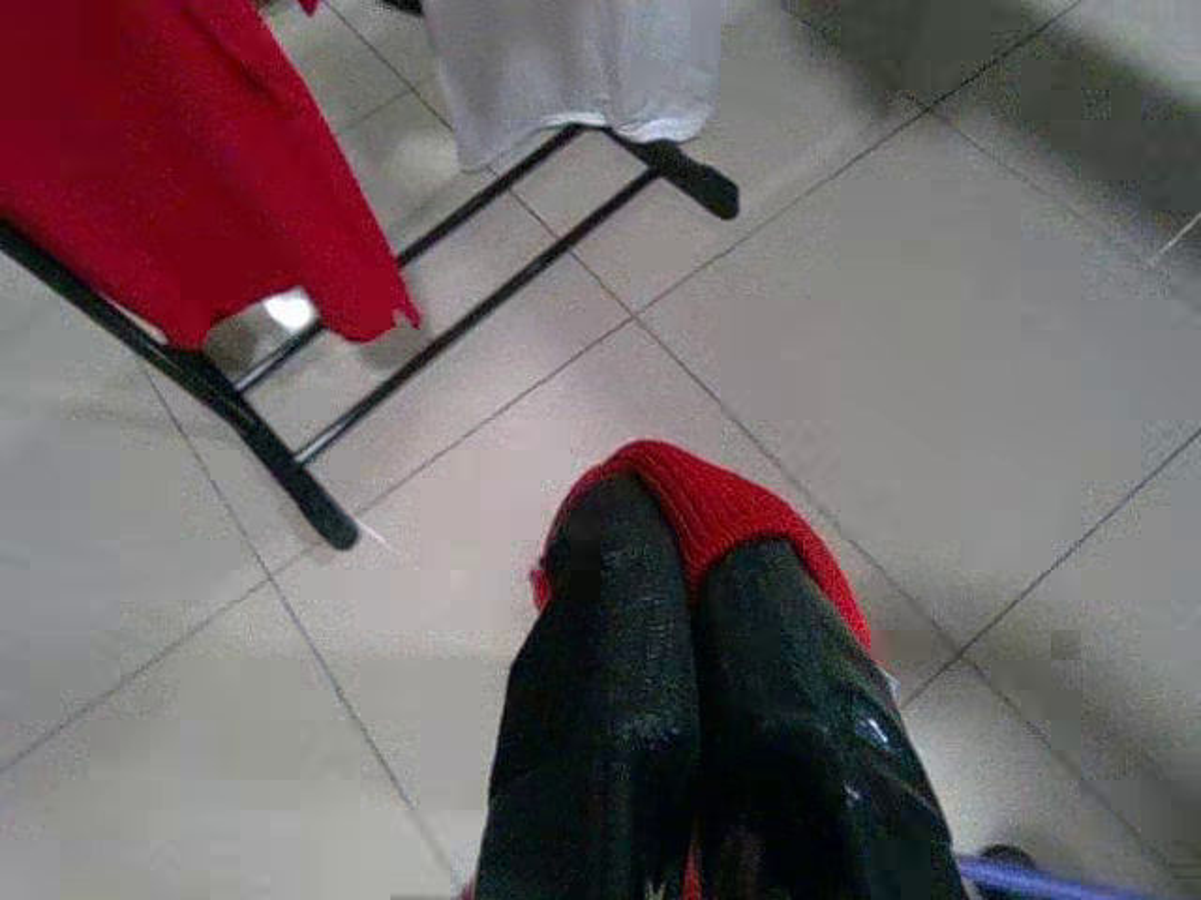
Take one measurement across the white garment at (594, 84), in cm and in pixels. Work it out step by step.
Real span ≈ 34.7 cm
Endpoints: (441, 84), (715, 84)
Apparent span = 715 - 441 = 274 px
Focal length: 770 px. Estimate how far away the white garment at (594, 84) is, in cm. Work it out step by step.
Depth = focal length × real span / apparent span = 770 × 34.7 / 274 = 97.5 cm
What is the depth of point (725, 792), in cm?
6.0
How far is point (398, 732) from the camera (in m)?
0.823
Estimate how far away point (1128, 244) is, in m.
0.963
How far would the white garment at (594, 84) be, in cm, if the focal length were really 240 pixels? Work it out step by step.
Depth = focal length × real span / apparent span = 240 × 34.7 / 274 = 30.4 cm
